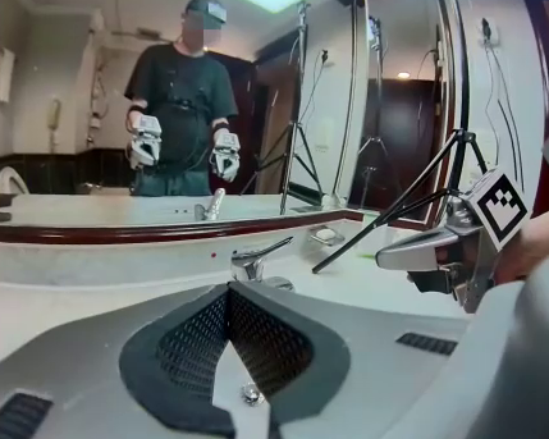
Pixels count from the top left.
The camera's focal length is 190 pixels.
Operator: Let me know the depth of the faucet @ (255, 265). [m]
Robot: approx. 0.338m
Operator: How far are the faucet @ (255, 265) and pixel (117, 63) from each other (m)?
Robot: approx. 2.318m
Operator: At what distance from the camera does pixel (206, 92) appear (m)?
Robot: approx. 0.739m
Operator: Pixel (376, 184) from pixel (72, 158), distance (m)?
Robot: approx. 2.152m
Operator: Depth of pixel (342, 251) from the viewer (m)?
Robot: approx. 0.503m
